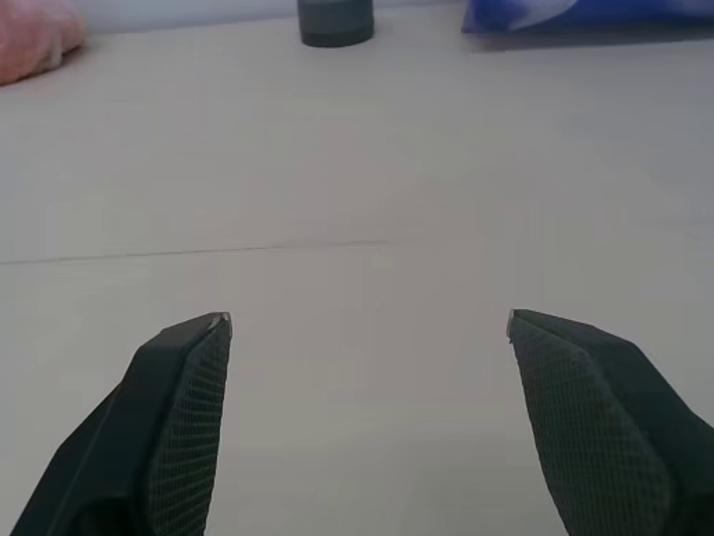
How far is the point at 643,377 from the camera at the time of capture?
72mm

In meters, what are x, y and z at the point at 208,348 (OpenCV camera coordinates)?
(-0.023, 0.012, 0.083)

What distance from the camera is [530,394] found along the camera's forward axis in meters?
0.094

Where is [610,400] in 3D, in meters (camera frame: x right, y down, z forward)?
(0.032, 0.017, 0.069)

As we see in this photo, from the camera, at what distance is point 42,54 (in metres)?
0.458

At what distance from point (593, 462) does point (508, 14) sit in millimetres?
377

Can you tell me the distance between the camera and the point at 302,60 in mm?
436

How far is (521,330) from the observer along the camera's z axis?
0.325 feet

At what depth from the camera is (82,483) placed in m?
0.058

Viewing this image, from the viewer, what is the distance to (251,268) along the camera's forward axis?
8.88 inches

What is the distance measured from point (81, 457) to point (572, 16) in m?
0.415

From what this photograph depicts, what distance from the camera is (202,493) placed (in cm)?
7.5

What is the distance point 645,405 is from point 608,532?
1.7 centimetres

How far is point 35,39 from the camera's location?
17.65 inches

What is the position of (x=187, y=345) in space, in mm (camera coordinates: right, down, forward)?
(-24, 11, 78)

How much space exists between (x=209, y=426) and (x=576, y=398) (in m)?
0.053

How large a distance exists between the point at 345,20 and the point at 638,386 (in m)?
0.438
